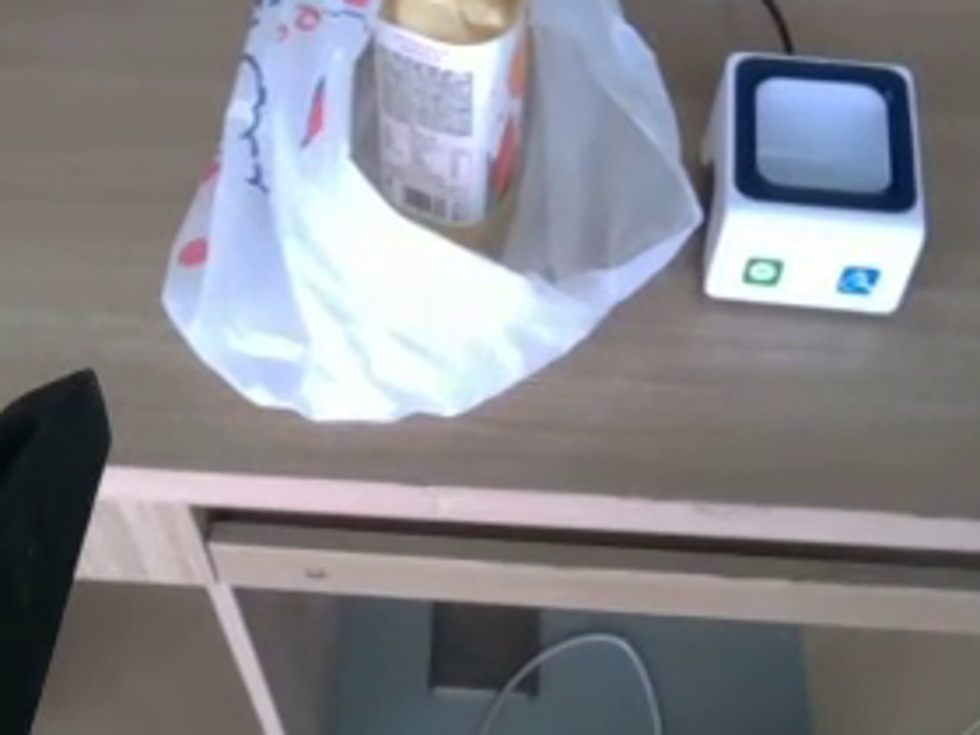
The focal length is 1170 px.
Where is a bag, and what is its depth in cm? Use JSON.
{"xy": [351, 320], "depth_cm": 47.4}
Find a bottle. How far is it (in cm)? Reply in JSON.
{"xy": [453, 12], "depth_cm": 48.4}
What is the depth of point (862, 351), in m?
0.557
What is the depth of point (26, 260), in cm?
58.6
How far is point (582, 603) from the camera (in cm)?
63.4
